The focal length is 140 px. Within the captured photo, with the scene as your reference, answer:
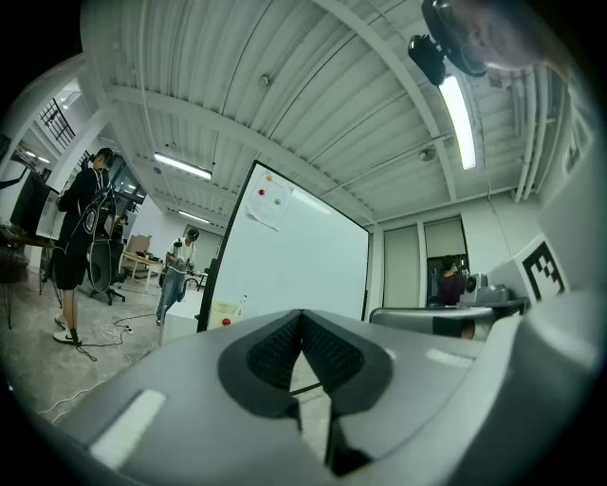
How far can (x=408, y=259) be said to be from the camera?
237.4cm

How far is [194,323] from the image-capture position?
3.228ft

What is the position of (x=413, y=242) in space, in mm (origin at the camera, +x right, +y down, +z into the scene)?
(2139, -4, 2366)

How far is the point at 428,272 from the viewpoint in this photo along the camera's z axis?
2.039m

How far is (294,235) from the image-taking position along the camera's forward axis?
2.564ft

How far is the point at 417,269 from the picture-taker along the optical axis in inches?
85.77

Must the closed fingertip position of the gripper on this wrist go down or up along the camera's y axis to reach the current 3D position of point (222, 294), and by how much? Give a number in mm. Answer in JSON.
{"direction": "down", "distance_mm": 161}

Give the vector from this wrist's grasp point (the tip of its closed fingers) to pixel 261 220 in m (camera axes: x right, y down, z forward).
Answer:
(-0.211, -0.160, 0.564)

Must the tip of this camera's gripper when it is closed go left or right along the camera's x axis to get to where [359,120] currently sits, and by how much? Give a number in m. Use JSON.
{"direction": "right", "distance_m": 0.592}

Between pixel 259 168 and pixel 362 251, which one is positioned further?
pixel 362 251

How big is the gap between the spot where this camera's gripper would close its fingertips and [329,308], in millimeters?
874

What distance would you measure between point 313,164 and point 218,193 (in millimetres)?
2306

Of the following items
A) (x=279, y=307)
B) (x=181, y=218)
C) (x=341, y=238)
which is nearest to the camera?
(x=279, y=307)

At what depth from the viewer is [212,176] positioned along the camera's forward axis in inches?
99.43

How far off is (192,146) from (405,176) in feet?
11.162

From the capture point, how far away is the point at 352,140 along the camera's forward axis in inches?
57.52

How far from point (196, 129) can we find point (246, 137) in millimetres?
883

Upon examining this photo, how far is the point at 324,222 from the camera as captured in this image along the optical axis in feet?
3.088

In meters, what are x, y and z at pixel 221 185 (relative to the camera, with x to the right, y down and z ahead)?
(-1.835, -1.285, 2.838)

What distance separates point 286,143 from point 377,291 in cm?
293.8

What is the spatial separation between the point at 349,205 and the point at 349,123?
136.1 cm

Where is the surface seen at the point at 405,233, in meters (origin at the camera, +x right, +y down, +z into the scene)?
(2.078, -0.178, 2.551)

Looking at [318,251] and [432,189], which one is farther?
[432,189]

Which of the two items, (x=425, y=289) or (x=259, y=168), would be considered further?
(x=425, y=289)

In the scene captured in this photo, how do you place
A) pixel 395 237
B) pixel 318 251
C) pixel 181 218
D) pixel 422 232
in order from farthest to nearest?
pixel 181 218
pixel 395 237
pixel 422 232
pixel 318 251

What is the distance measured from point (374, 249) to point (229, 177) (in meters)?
3.302

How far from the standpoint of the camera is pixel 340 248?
40.03 inches
